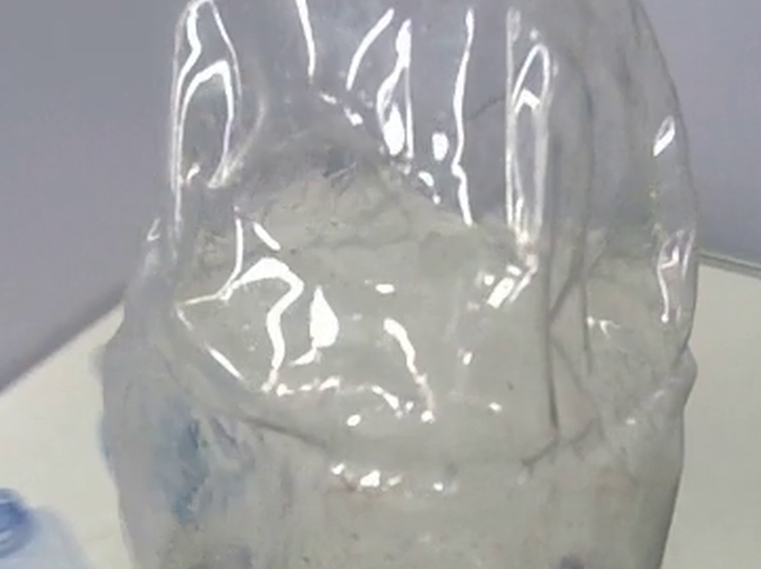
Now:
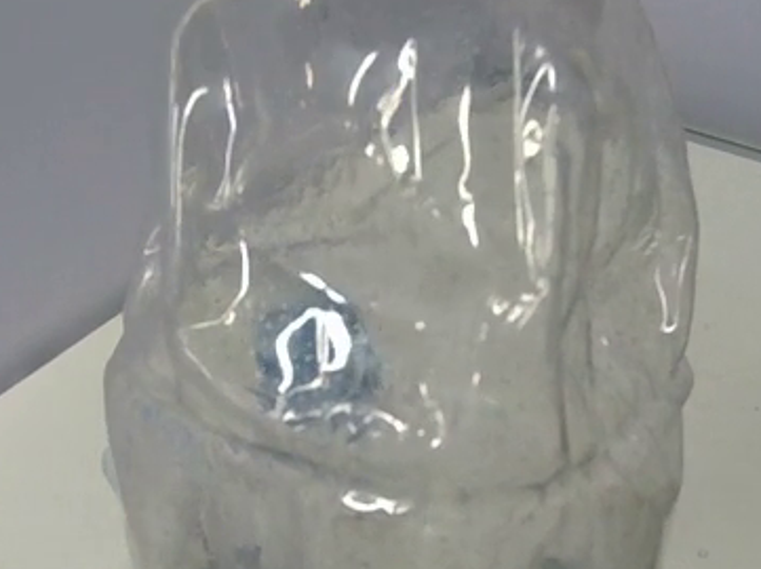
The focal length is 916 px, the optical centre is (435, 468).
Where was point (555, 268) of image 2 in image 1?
moved
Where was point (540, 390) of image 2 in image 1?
moved
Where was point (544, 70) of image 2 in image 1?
moved
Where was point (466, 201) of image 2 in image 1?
moved
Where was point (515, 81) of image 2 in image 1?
moved
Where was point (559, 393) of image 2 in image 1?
moved
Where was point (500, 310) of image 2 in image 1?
moved
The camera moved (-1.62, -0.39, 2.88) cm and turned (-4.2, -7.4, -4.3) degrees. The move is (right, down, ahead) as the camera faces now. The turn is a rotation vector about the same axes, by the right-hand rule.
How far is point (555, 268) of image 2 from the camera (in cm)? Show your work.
Match in image 1: it moved, so can't triangulate
Estimated depth ~ 8.7 cm
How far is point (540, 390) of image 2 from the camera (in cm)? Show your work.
Match in image 1: it moved, so can't triangulate
Estimated depth ~ 8.7 cm
